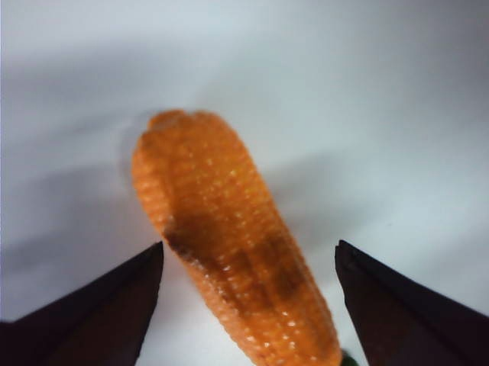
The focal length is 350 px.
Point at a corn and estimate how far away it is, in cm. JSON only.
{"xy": [230, 245], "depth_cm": 13.2}
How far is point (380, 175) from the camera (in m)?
0.200
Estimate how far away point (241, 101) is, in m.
0.188
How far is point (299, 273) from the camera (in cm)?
14.3
